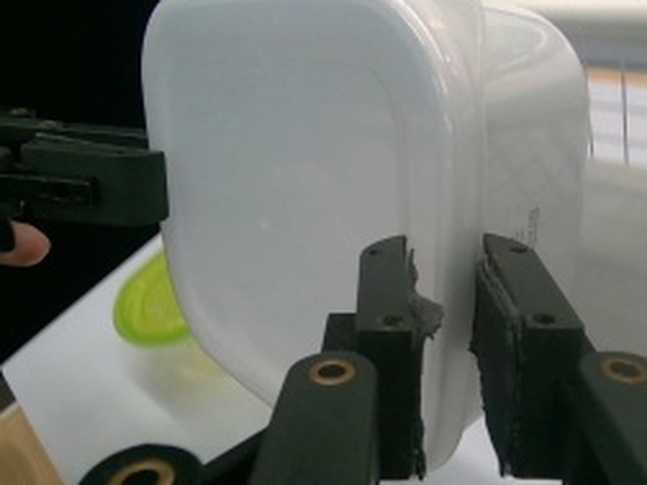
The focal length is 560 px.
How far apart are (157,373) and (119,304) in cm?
6.1

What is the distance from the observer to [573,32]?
0.16m

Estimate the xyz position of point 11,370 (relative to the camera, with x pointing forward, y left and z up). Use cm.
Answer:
(50.1, 25.9, -10.8)

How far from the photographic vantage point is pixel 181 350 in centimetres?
43.3

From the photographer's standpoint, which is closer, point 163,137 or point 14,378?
point 163,137

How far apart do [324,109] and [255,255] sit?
65 millimetres

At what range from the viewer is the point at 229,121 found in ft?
0.56

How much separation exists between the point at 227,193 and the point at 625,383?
14.2cm

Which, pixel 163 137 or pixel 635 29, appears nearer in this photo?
pixel 635 29

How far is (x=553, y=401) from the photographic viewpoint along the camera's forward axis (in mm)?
71

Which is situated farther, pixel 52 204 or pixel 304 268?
pixel 52 204

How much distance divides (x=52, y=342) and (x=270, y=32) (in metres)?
0.45

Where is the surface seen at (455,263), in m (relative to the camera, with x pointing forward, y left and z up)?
(0.101, -0.025, -0.004)

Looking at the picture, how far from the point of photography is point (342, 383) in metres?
0.06

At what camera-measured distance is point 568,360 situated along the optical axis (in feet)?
0.23

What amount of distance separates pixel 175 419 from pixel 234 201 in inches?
9.99

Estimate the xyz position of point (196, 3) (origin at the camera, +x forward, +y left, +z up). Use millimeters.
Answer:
(165, 35, 68)

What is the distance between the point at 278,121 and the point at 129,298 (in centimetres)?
28.8

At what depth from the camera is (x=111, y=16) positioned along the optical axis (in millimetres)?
1115

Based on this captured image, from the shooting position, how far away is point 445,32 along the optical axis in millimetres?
96

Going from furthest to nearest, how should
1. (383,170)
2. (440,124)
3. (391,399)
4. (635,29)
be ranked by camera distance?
(635,29), (383,170), (440,124), (391,399)

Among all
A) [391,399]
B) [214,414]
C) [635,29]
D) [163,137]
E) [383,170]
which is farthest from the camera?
[214,414]

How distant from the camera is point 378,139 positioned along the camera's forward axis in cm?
11.4
